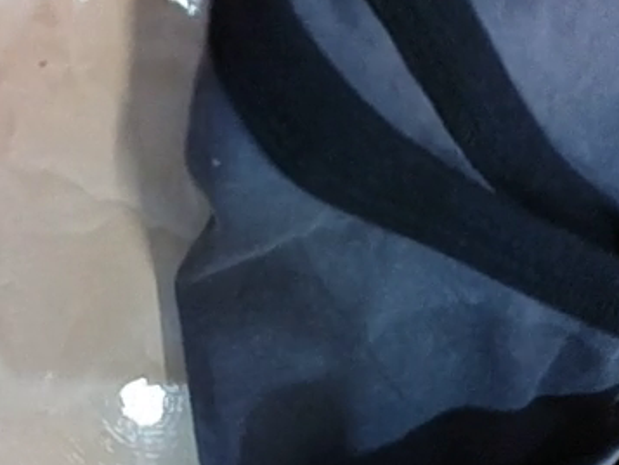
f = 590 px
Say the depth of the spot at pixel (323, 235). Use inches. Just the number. 4.3
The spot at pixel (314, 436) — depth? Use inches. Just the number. 4.7
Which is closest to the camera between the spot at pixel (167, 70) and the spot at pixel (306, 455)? spot at pixel (167, 70)
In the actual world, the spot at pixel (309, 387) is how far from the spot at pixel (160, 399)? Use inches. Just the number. 1.2
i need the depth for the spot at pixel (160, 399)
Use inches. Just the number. 4.5
